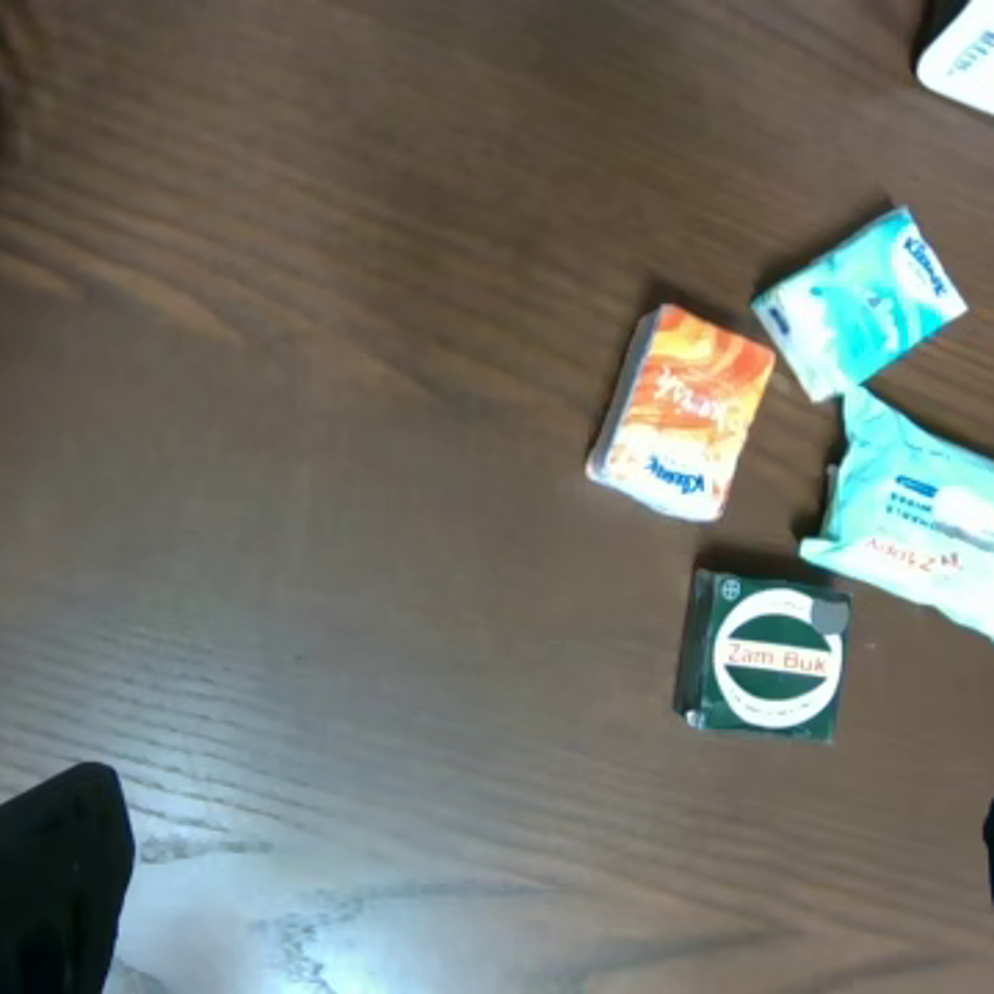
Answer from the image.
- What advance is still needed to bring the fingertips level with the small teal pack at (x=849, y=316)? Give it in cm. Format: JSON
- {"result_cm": 29.2}
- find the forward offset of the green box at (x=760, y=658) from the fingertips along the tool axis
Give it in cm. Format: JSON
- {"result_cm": 22.4}
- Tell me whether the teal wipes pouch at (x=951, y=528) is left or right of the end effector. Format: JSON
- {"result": "right"}
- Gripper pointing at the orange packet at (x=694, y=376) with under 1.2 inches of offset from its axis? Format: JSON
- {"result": false}
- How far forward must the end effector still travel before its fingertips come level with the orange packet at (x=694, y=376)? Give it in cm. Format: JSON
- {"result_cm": 26.6}
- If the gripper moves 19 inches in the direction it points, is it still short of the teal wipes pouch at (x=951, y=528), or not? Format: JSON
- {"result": false}
